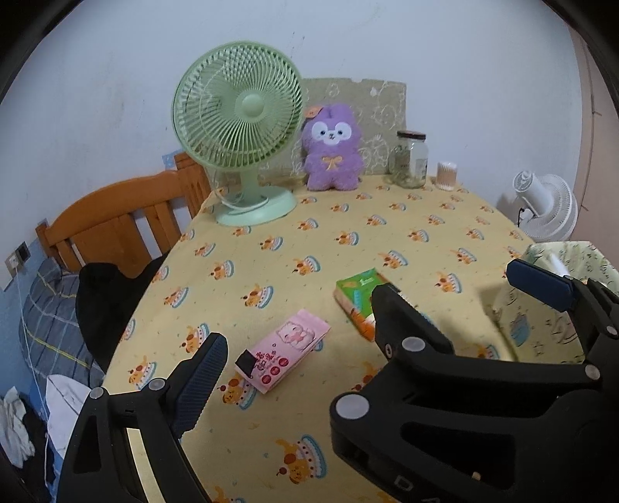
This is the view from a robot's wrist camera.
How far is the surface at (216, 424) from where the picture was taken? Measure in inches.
The camera is 6.1 inches from the surface at (216, 424).
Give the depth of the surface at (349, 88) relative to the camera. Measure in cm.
Somewhere near 46.6 centimetres.
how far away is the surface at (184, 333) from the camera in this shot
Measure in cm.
Its depth is about 23.2 centimetres.
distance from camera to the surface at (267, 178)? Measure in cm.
60.4 centimetres from the camera.
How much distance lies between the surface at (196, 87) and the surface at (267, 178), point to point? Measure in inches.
~15.1 inches
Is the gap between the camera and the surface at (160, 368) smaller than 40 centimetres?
yes
